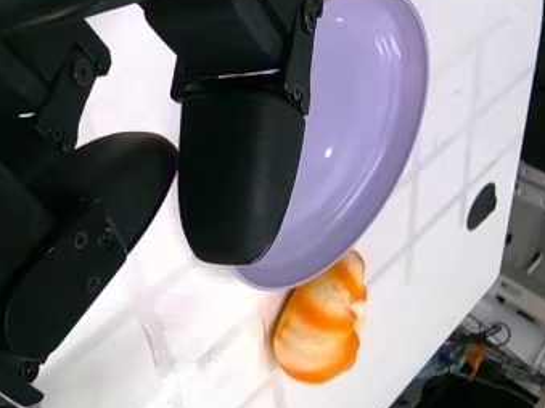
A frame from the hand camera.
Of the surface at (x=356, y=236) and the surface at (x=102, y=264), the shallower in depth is the surface at (x=102, y=264).
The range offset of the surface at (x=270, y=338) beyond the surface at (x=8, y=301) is 41.1 cm.
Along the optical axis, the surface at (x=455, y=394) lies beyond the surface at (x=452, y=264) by 216.8 cm.
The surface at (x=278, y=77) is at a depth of 13.1 cm.
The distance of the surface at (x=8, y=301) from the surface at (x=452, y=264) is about 70.3 cm.
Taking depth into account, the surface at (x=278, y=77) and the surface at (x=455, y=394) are 301.4 cm apart.
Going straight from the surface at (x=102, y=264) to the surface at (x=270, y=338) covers 40.5 cm.
